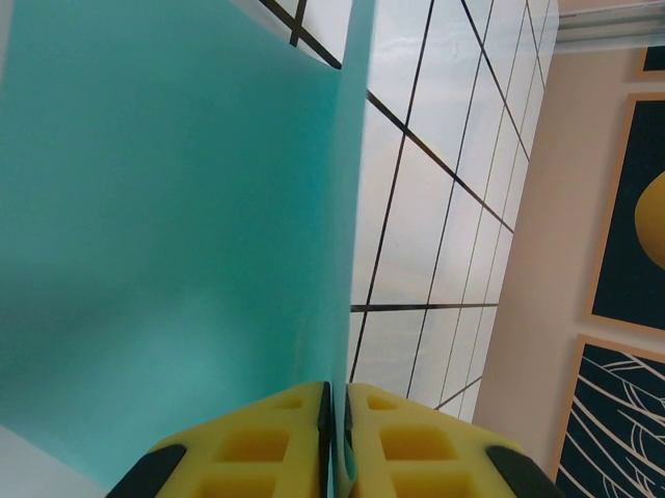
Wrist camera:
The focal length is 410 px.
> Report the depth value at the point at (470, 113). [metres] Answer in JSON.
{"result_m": 0.312}
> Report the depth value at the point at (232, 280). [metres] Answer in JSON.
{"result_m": 0.137}
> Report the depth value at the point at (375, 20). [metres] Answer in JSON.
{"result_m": 0.181}
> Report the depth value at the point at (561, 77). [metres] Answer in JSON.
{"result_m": 0.624}
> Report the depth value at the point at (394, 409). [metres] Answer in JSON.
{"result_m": 0.076}
